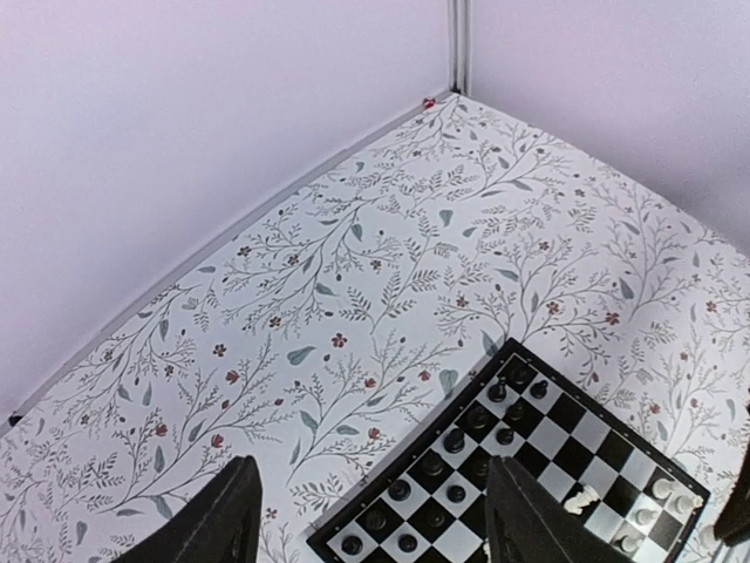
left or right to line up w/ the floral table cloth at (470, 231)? right
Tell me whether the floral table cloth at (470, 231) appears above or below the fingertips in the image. above
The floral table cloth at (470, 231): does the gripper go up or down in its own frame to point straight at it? down
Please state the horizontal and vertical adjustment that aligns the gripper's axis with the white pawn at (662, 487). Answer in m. 0.271 m right / 0.206 m down
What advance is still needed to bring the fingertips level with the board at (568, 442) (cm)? 15.9 cm
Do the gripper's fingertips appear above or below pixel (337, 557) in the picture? above
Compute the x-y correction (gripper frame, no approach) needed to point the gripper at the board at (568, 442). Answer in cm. 18.2 cm right / 18.8 cm down
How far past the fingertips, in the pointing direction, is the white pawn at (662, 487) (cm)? 9.6 cm
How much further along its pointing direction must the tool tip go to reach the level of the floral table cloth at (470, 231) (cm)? 41.0 cm
